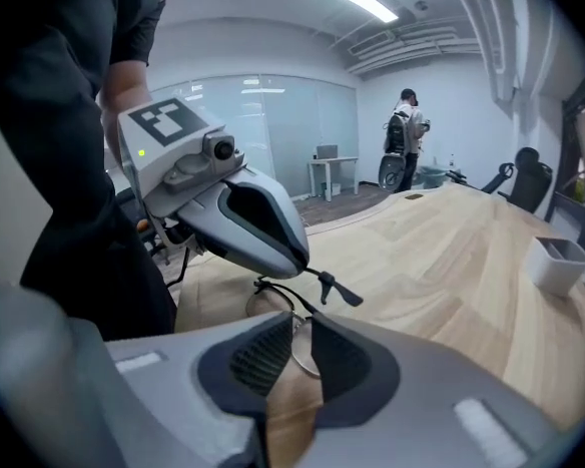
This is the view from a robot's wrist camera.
Can you tell how far the surface at [425, 261] is from the camera?
A: 5.1 inches
B: 7.4 inches
-> B
farther from camera: the surface at [205, 200] than the surface at [357, 331]?
A: Yes
B: No
-> A
Which has the larger depth value, the surface at [200, 190] or the surface at [328, 120]?
A: the surface at [328, 120]
B: the surface at [200, 190]
-> A
Looking at this photo, what's the depth of the surface at [290, 291]?
A: 13.4 inches
B: 7.3 inches
-> B
Camera distance of the surface at [342, 102]?
A: 105.9 inches
B: 192.4 inches
-> A
The surface at [290, 291] is how far from the surface at [342, 102]?
A: 161.6 inches
B: 77.7 inches
C: 336.4 inches
-> A
